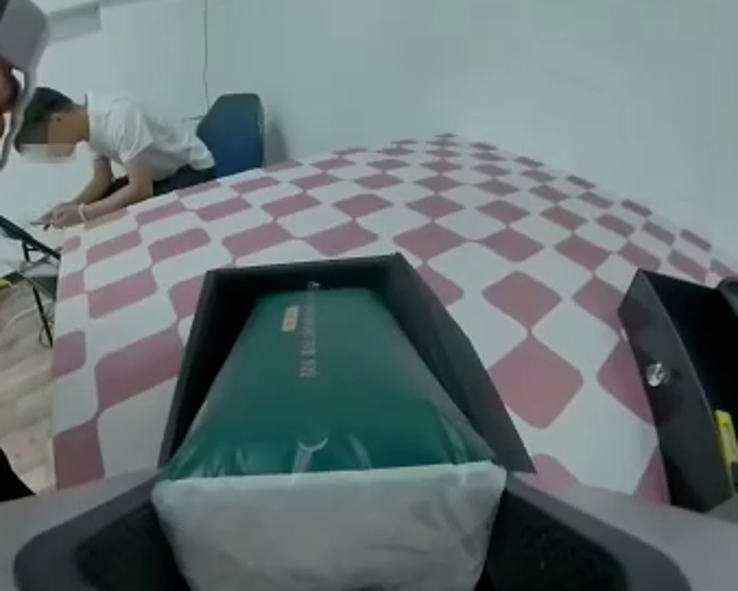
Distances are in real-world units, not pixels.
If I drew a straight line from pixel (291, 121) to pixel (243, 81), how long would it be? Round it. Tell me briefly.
~0.58 metres
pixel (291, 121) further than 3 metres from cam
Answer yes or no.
no
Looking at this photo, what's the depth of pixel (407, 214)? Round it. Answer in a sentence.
Pixel (407, 214) sits about 0.48 metres away.
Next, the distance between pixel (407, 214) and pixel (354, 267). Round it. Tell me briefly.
Close to 0.30 metres.
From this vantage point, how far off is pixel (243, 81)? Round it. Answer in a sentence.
I'd estimate 1.71 metres.
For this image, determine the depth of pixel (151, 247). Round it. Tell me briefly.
Depth: 0.39 metres.
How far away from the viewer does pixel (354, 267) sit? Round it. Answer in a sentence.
Its depth is about 0.21 metres.
